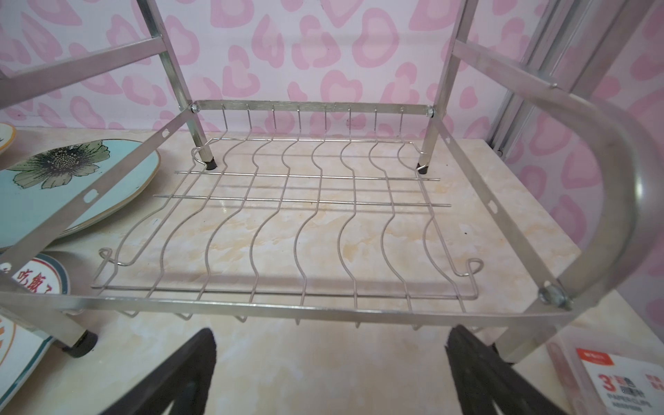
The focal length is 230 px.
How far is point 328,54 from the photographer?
37.4 centimetres

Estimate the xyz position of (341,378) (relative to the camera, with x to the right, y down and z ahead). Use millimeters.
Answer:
(8, 111, 162)

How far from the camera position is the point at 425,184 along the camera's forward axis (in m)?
0.318

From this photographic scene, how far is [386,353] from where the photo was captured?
173 millimetres

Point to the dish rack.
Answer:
[287, 308]

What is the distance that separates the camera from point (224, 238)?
0.248 metres

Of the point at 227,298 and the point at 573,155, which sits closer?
the point at 227,298

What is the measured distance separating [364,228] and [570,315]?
0.167m

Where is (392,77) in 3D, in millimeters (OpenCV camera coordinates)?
(105, -206, 390)

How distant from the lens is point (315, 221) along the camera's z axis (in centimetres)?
26.7

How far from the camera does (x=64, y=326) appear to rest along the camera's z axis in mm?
155

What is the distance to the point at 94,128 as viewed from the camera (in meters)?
0.472

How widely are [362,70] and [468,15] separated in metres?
0.184

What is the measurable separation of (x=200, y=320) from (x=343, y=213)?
0.170 m

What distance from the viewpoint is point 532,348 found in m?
0.150

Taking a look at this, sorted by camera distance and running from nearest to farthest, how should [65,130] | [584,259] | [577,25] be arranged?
[584,259] < [577,25] < [65,130]

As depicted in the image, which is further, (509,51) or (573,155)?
(509,51)

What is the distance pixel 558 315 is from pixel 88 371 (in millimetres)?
296
